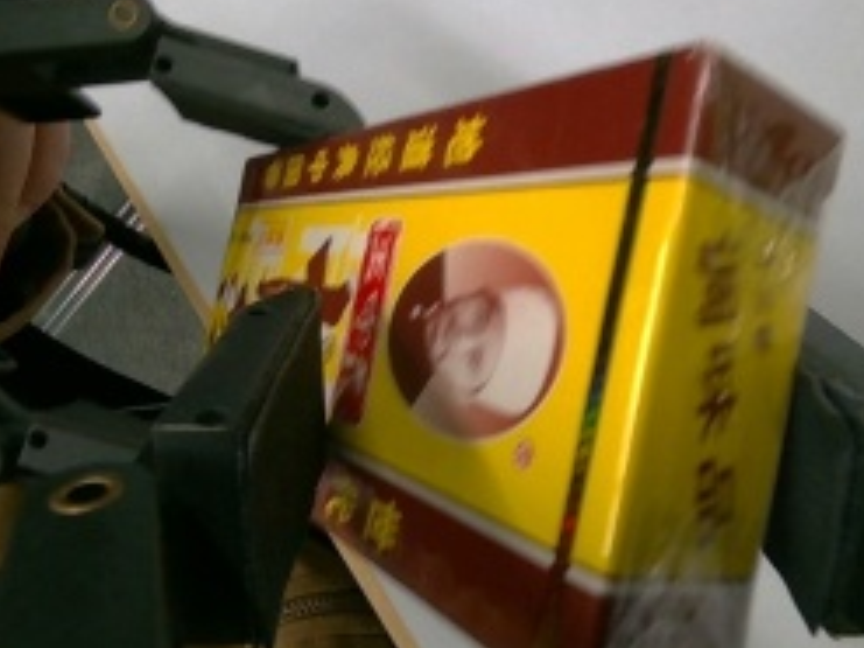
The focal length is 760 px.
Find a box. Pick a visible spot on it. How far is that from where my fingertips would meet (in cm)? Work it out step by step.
Where the fingertips would meet: pixel (513, 331), depth ≈ 11.2 cm
Box: pixel (550, 239), depth ≈ 8.0 cm
Forward = object depth − fingertip depth = 8.0 − 11.2 = -3.2 cm
Right of the fingertips ≈ 0.1 cm
Down from the fingertips ≈ -1.2 cm
Distance = √(forward² + right² + down²) = √((-3.2)² + 0.1² + (-1.2)²) = 3.4 cm
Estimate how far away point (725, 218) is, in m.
0.073
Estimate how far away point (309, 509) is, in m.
0.101
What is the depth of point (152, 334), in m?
1.290
